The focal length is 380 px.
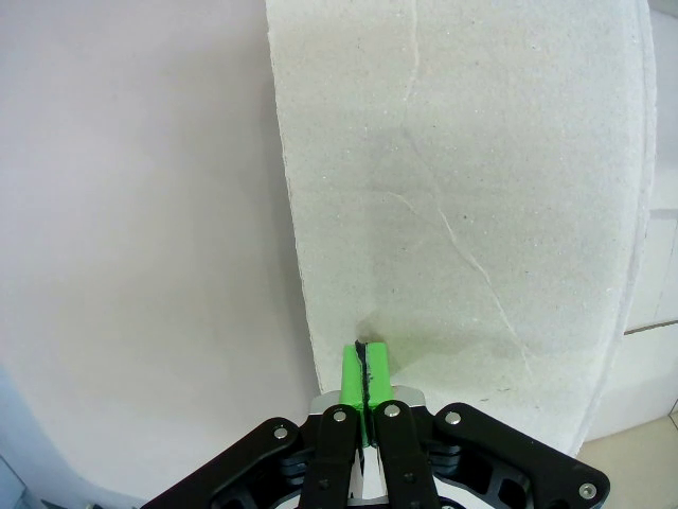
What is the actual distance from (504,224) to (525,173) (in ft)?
0.063

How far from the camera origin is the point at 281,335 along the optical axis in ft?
0.768

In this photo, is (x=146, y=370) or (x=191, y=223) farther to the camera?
(x=146, y=370)

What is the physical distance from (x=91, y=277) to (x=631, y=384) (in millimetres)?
424

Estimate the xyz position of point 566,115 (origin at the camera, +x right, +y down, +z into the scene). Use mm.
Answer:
(76, -47, 104)

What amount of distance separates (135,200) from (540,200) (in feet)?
0.683

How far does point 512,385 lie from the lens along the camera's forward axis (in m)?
0.144

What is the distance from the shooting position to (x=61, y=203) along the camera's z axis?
0.680 ft

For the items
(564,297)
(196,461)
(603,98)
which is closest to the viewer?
(603,98)

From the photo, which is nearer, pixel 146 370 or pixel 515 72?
pixel 515 72

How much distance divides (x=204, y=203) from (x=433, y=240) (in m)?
0.131

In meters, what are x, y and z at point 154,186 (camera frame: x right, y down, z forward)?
(-0.104, -0.041, 0.200)

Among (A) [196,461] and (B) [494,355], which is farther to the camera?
(A) [196,461]

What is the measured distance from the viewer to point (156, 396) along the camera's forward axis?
10.51 inches

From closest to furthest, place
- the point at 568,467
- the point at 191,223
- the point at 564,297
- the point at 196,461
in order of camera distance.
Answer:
the point at 568,467
the point at 564,297
the point at 191,223
the point at 196,461

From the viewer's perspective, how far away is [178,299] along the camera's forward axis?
229 mm

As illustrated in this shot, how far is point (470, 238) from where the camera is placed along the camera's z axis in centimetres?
12.7

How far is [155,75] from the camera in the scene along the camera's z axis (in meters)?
0.175

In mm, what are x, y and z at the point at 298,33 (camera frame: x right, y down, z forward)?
(-12, -75, 112)

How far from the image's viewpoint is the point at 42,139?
0.624ft

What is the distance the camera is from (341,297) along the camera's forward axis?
0.147m

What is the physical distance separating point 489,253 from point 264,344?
15.9 cm

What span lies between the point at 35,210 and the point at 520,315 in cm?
29.8
